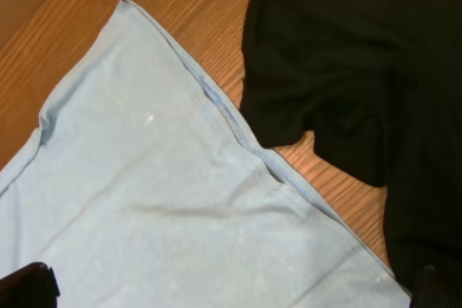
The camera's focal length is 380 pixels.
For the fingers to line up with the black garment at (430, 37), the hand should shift 18.0 cm right.
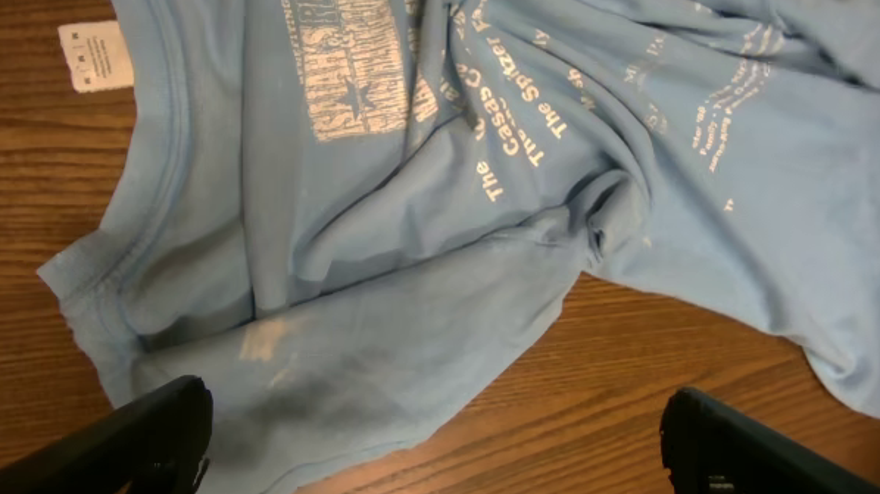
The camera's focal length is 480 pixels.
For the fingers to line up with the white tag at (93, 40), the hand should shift 14.2 cm left.
